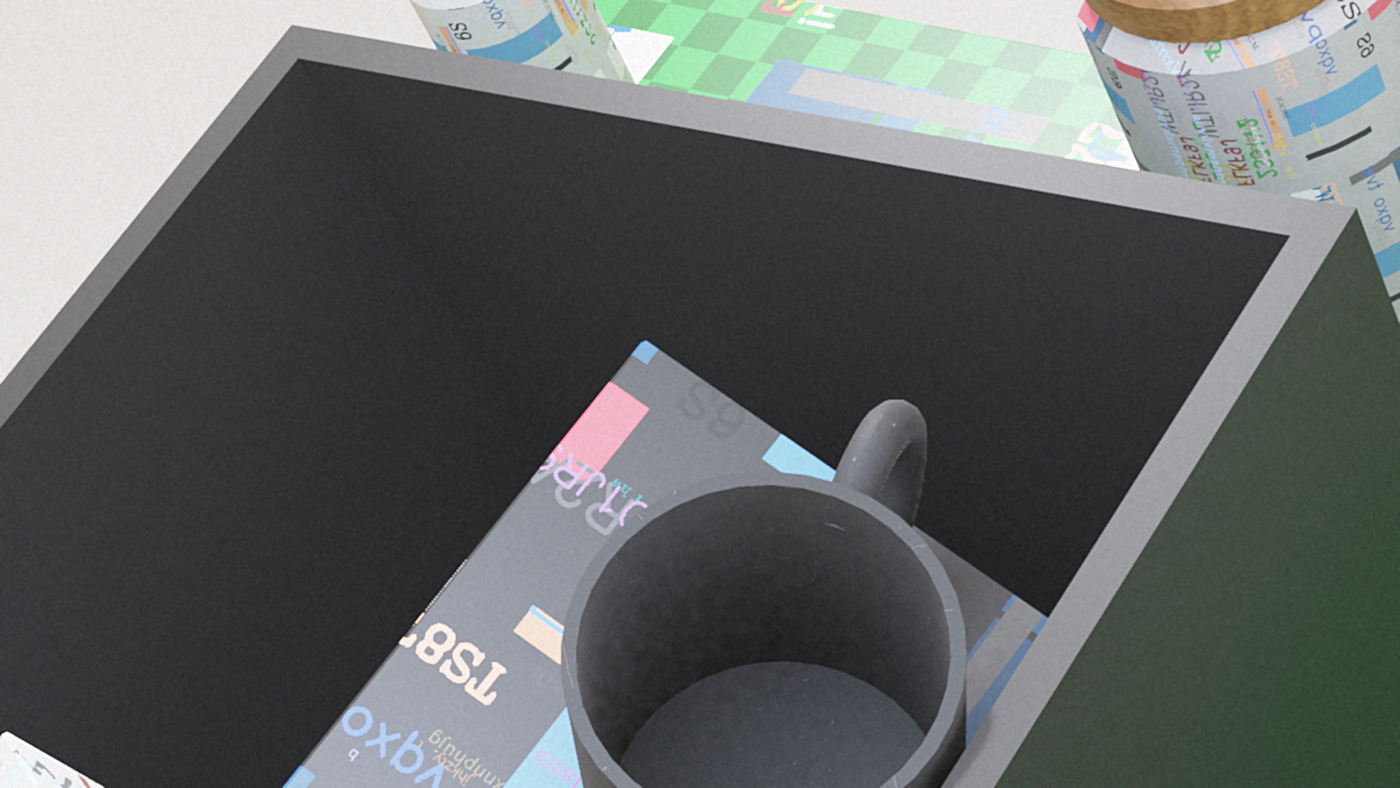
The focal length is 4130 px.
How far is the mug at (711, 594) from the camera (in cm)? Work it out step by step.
Physical size ≈ 7.3 cm
Endpoints: (573, 594), (955, 594)
Size in pixels = 955 - 573 = 382 px
Distance = focal length * physical size / size in pixels = 4130 * 7.3 / 382 = 78.9 cm
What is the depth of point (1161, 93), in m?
0.992
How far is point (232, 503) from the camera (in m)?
1.014
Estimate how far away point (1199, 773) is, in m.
0.825
